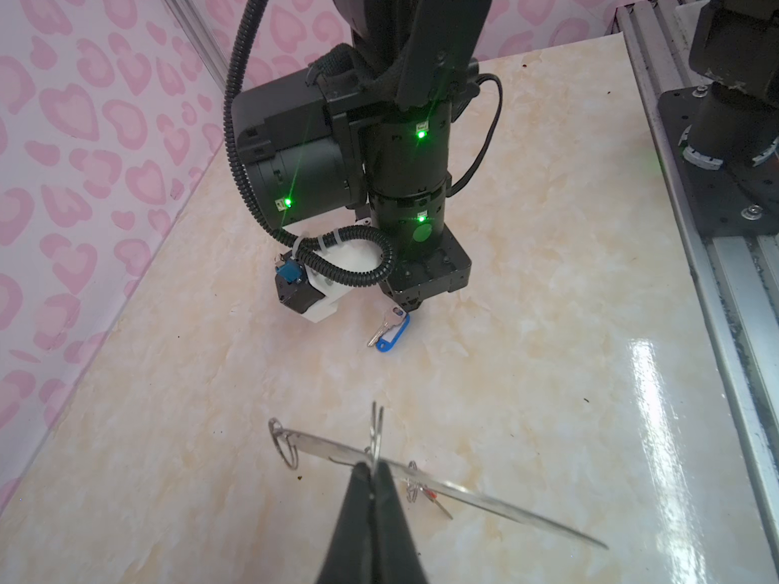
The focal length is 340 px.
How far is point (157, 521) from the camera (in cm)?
33.7
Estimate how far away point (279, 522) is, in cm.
30.2
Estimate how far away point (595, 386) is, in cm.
28.0
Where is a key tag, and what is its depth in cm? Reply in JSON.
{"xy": [393, 333], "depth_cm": 36.1}
